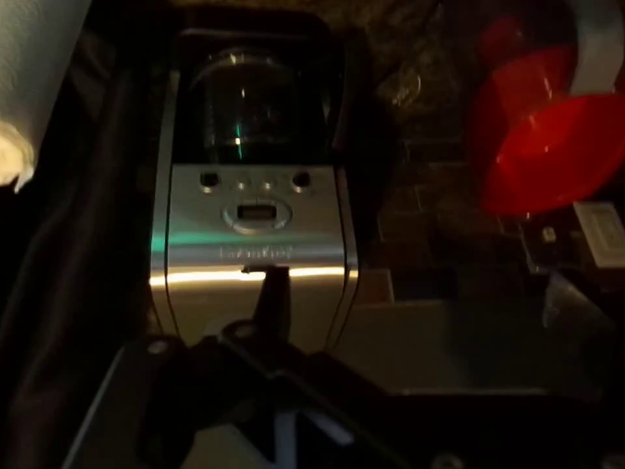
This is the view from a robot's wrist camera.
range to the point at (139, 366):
10.3 cm
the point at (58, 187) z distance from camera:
58.6 cm
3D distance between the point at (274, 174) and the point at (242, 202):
4.8 cm
